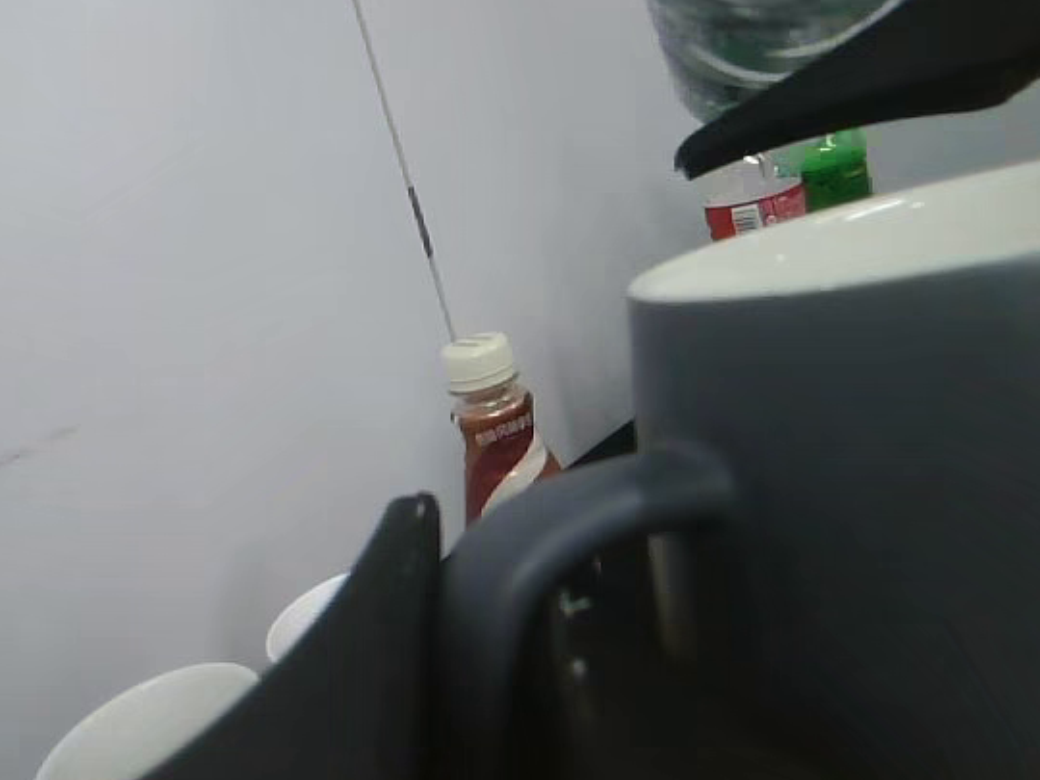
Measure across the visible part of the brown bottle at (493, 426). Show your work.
Actual size ≈ 3.5 cm
Opposite edges: (460, 431), (536, 420)
Size in pixels = sqrt((536 - 460)^2 + (431 - 420)^2) = 77 px
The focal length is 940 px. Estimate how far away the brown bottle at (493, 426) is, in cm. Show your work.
Depth = focal length * actual size / size in pixels = 940 * 3.5 / 77 = 42.7 cm
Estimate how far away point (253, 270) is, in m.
0.525
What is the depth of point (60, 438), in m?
0.450
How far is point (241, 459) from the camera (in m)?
0.513
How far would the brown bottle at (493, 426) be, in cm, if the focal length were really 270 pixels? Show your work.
Depth = focal length * actual size / size in pixels = 270 * 3.5 / 77 = 12.3 cm
